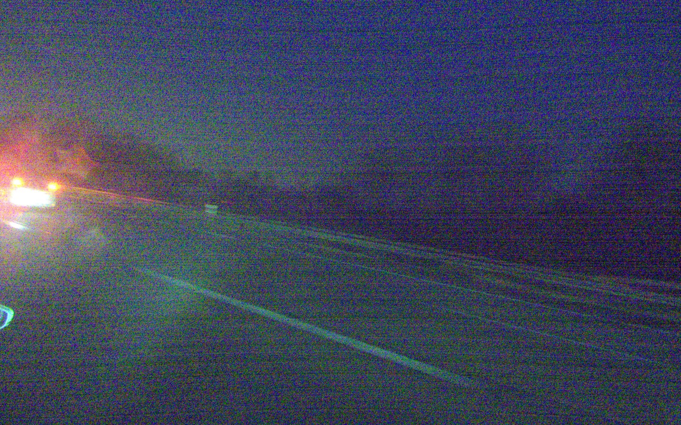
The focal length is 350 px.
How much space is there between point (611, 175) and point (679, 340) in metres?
18.7

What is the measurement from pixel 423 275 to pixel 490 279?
356cm

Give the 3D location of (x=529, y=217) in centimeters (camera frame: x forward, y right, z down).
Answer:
(1935, 1035, -23)

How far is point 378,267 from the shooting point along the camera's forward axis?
12916mm

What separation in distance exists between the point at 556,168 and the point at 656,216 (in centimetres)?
631

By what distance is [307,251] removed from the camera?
14.5 m

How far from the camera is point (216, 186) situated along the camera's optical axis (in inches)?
1680

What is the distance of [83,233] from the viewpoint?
10.1m

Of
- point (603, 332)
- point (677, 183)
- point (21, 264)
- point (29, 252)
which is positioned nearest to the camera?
point (21, 264)

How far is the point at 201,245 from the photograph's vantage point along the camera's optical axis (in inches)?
454

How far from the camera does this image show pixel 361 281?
9.39 m

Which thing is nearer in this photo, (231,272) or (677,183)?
(231,272)

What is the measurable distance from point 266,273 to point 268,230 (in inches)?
526

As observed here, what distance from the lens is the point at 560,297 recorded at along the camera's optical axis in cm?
1257

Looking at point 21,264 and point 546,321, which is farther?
point 546,321

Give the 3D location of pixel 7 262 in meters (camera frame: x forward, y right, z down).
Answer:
(5.84, -5.58, 0.65)

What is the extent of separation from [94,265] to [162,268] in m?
1.17

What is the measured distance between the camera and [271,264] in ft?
32.4

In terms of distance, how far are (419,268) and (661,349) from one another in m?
9.50

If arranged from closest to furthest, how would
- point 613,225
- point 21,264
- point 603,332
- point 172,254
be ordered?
point 21,264 < point 603,332 < point 172,254 < point 613,225

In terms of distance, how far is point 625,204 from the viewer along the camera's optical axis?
67.1 ft

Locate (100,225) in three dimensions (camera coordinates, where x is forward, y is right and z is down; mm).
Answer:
(12960, -8948, 107)

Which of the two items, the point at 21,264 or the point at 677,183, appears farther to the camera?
the point at 677,183
